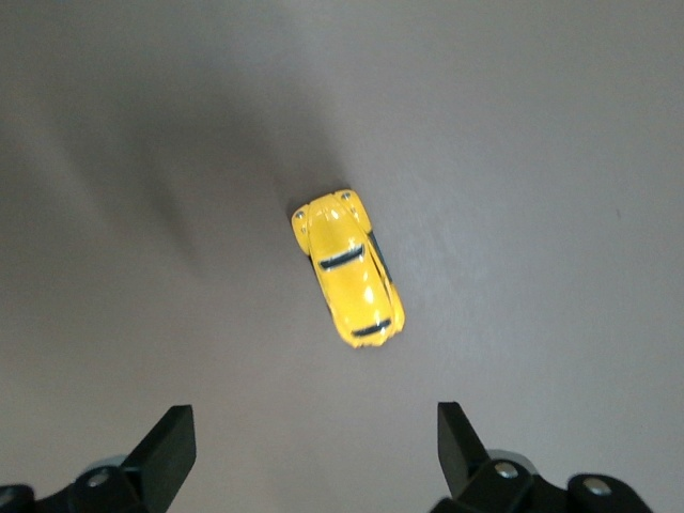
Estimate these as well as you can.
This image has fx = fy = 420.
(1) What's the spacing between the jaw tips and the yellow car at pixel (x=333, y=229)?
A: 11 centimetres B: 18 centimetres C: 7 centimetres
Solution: A: 11 centimetres
